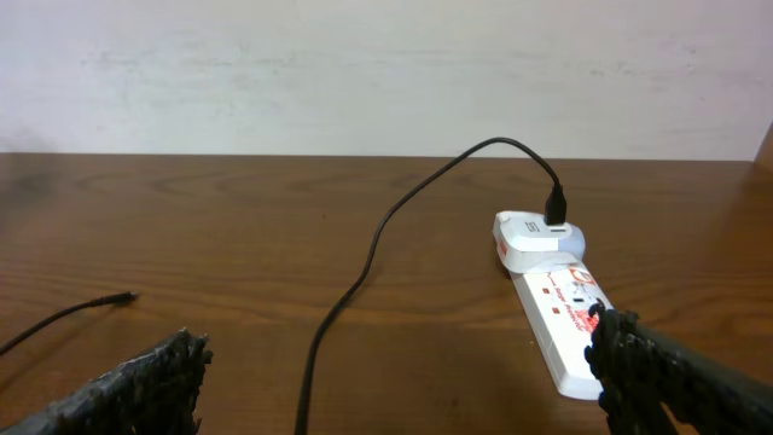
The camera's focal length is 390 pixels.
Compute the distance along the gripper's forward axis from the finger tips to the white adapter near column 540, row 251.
Roughly 212 mm.
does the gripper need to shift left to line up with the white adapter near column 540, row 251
No.
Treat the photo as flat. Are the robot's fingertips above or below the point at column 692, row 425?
Above.
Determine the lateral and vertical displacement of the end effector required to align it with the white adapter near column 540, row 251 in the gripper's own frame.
Right 129 mm; down 91 mm.
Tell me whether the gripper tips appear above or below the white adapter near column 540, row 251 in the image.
Below.
